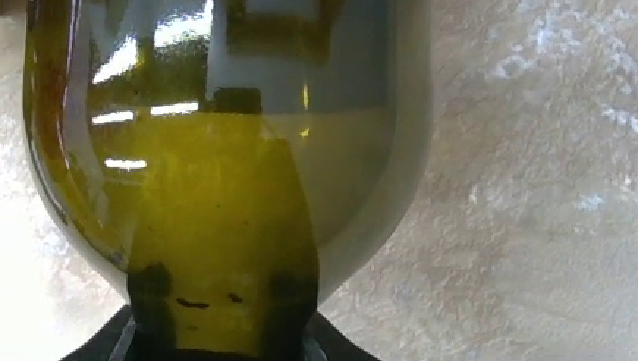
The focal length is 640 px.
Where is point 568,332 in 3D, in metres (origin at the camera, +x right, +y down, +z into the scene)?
(0.069, 0.042, 0.192)

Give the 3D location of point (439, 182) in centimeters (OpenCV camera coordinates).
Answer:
(3.6, 0.0, 20.1)

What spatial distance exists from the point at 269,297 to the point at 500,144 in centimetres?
11.5

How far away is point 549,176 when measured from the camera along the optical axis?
0.630 ft

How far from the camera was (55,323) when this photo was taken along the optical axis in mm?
245

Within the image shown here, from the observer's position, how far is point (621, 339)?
0.617 ft

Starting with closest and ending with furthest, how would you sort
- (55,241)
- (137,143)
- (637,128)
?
(137,143) < (637,128) < (55,241)

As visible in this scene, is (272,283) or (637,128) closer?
(272,283)

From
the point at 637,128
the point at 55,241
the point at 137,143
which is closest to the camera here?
the point at 137,143

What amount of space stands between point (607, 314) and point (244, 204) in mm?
134

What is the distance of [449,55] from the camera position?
199mm

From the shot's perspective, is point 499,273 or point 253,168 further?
point 499,273

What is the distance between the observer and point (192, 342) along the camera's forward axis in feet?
0.339

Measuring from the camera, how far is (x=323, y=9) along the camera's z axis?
0.094 meters

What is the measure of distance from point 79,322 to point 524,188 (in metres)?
0.168

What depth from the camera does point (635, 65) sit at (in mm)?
185

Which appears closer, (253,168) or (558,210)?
(253,168)

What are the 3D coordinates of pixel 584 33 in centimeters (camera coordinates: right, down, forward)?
(7.4, -4.2, 18.8)

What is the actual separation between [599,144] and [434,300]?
64 millimetres

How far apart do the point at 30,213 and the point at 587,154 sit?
202 millimetres

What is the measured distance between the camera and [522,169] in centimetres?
19.4

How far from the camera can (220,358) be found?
4.11 inches

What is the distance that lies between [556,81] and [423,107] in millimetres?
91
